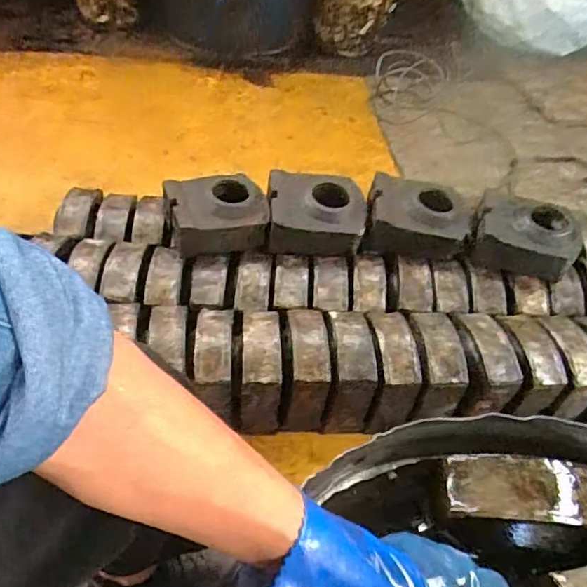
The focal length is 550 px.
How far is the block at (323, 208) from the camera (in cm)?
107.0
